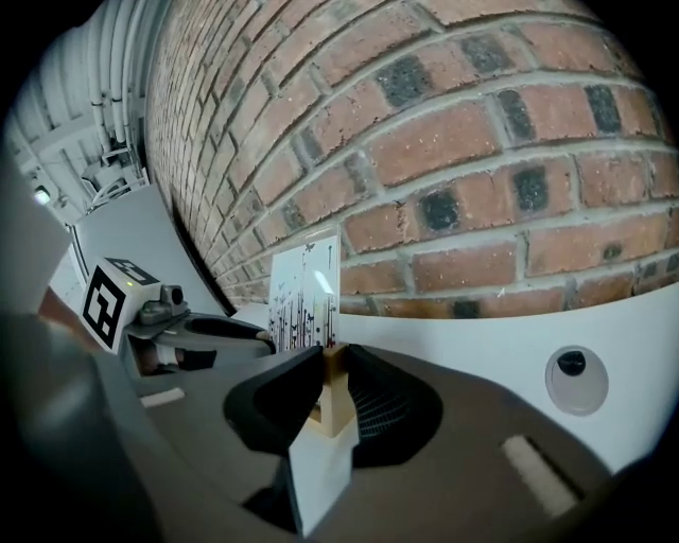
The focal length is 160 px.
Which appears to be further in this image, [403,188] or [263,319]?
[263,319]

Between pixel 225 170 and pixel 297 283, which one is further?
pixel 225 170

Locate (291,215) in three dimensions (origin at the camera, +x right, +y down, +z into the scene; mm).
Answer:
(-68, -79, 221)

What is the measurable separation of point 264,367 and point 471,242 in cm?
18.2

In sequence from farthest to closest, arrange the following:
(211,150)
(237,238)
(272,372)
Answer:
(237,238) > (211,150) > (272,372)

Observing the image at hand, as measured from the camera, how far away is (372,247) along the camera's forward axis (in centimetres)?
18.0

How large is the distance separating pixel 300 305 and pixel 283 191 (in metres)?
0.166

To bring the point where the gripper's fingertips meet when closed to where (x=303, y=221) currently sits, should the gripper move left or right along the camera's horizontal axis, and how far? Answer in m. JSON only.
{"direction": "left", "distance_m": 0.041}

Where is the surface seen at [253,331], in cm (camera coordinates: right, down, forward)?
(-9.5, 6.9, 16.0)

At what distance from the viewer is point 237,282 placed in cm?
53.4

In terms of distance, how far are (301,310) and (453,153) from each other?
177mm

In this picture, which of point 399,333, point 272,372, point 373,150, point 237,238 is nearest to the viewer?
point 272,372

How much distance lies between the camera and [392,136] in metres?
0.111

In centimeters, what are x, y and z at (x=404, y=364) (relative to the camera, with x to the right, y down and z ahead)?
(3.4, 4.8, 7.1)

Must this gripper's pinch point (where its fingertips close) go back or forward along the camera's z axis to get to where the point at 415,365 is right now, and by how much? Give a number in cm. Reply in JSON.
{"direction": "back", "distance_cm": 3.8}

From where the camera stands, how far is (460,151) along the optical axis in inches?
3.55

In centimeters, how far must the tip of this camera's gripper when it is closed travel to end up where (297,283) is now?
5.4

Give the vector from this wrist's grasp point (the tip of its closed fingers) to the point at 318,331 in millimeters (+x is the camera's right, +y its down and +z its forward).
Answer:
(-8, -6, 9)

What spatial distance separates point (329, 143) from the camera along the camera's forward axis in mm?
140

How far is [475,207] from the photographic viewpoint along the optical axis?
0.346 feet

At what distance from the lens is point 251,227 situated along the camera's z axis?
293 mm

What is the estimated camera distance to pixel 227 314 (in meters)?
0.814

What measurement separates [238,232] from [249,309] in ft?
0.892

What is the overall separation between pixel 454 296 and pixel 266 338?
0.204 m

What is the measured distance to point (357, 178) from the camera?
0.148m

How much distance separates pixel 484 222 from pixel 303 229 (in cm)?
21.0

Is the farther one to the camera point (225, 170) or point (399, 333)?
point (225, 170)
